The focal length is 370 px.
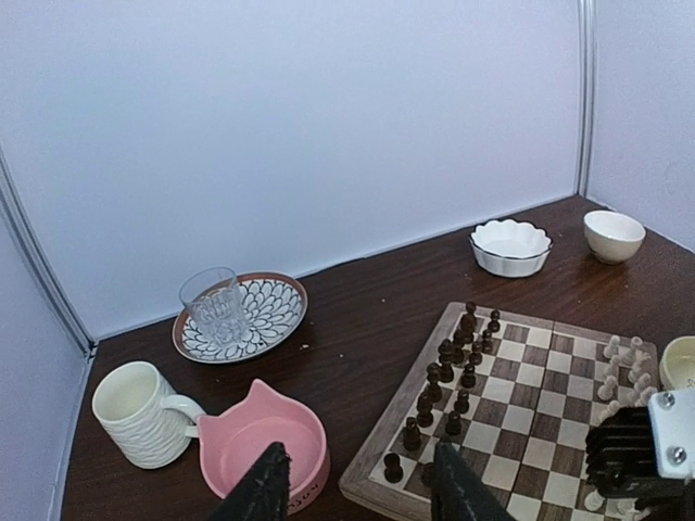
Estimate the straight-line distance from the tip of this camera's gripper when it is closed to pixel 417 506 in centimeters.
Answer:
22.2

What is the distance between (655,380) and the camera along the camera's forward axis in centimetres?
30.4

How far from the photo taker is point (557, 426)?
0.966ft

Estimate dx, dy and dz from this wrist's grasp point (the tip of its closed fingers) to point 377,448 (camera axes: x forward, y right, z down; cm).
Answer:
(22.1, 1.8, 11.2)

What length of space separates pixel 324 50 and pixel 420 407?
522 mm

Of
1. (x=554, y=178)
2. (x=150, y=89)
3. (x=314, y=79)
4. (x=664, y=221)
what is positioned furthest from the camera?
(x=554, y=178)

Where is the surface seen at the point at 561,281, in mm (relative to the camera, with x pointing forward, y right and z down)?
(521, 325, 16)

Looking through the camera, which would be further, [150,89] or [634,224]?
[634,224]

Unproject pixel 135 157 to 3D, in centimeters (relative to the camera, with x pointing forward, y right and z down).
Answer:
(47.6, -34.3, -17.6)

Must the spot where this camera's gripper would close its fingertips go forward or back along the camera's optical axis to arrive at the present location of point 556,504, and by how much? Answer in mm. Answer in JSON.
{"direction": "forward", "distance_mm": 138}

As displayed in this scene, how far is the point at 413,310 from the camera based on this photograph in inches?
20.40

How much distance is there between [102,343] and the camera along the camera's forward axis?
1.773 ft

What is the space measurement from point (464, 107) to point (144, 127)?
0.559m

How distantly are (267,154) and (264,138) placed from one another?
2.7 centimetres

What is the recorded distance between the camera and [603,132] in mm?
717

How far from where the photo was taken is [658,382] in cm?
30.1

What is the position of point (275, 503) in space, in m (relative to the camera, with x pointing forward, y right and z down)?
(0.076, -0.020, 0.057)

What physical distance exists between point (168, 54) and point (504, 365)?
613 mm

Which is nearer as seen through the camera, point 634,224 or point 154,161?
point 154,161

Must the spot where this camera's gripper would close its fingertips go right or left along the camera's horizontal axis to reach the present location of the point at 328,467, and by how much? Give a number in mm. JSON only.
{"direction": "left", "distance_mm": 29}

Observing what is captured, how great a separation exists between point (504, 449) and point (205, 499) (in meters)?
0.295

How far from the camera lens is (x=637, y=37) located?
0.514 m

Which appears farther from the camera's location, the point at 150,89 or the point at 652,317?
the point at 150,89

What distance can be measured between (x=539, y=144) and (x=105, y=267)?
0.915 metres

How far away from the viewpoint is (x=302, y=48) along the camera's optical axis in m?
0.493

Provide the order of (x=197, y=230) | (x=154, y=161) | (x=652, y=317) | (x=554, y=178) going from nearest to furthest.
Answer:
(x=652, y=317) → (x=154, y=161) → (x=197, y=230) → (x=554, y=178)

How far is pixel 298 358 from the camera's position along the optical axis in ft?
1.528
